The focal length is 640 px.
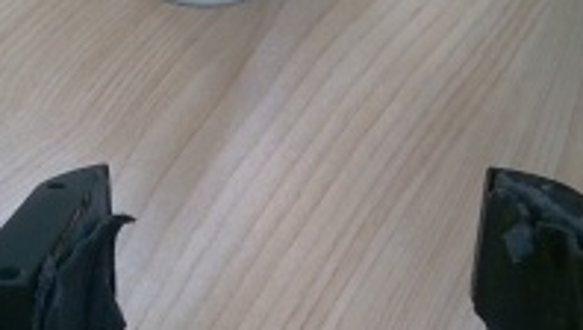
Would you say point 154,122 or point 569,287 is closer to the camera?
point 569,287

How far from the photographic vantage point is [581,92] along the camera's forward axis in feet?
0.861

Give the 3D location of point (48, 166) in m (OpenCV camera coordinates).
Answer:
(-0.068, 0.000, 0.174)

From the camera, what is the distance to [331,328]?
17.9cm

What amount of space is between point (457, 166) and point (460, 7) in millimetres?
76

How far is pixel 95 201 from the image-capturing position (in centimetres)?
8.6

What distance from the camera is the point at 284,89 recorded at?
0.704ft

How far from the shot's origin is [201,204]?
0.184 metres

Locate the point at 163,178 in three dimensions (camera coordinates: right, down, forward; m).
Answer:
(-0.038, 0.004, 0.184)

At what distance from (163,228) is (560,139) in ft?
0.504

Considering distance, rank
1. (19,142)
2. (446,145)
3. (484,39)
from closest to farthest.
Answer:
(19,142) < (446,145) < (484,39)

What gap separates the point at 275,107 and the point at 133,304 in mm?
81

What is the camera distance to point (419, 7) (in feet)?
0.840

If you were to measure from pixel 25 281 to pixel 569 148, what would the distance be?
224mm

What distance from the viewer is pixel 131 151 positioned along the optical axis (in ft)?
0.607

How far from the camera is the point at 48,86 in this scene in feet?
0.612

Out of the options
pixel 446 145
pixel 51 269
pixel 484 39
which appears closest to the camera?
pixel 51 269

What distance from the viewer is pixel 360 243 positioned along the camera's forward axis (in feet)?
0.642

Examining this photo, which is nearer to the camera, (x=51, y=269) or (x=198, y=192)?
(x=51, y=269)

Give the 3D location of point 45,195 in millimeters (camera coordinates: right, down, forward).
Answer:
(-32, 4, 81)

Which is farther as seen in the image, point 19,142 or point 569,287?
point 19,142

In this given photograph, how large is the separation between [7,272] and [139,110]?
132mm
